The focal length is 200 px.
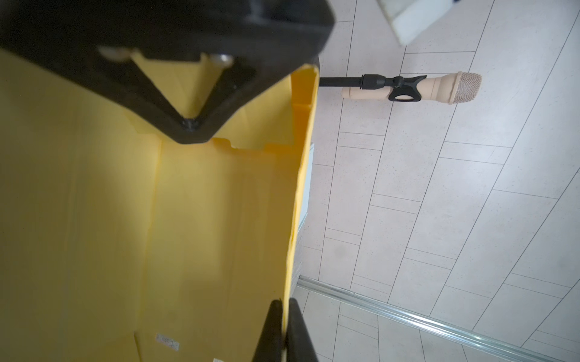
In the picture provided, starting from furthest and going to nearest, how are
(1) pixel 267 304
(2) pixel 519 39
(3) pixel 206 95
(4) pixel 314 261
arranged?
(4) pixel 314 261
(2) pixel 519 39
(1) pixel 267 304
(3) pixel 206 95

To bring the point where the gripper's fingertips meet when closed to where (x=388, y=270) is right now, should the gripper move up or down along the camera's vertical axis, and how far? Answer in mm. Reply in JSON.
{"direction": "down", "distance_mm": 196}

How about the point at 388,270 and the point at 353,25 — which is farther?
the point at 388,270

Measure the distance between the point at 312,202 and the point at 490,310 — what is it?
2.093 feet

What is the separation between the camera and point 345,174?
24.80 inches

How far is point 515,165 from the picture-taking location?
48.2 cm

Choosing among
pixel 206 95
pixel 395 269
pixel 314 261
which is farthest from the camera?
pixel 314 261

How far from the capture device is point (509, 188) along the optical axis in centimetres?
50.4

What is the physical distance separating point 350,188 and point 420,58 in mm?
341

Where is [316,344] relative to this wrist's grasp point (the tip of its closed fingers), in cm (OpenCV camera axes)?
(12.2, 40.2, 56.3)

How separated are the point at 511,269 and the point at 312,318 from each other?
60.0 centimetres

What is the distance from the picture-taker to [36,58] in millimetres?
42

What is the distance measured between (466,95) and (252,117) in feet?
1.398

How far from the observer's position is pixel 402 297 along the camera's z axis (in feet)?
2.398

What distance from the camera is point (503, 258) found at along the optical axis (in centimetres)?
57.0

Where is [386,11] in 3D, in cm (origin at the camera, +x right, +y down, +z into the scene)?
(4.1, -6.6, 7.8)

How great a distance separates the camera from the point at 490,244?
0.568 meters

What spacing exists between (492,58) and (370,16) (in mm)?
264

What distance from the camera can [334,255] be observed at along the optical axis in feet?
2.494

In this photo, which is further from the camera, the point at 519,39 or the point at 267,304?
the point at 519,39

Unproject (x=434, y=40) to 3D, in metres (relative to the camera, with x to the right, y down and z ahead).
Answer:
(0.340, -0.317, 0.446)

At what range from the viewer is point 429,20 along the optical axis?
85 millimetres

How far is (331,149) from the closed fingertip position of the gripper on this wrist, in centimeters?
57.0

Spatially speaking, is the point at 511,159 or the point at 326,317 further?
the point at 326,317

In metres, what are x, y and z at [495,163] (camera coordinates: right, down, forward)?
(0.524, -0.072, 0.493)

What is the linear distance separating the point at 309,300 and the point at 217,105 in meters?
0.834

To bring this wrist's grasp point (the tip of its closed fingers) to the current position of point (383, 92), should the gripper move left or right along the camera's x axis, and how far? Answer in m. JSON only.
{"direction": "right", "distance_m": 0.213}
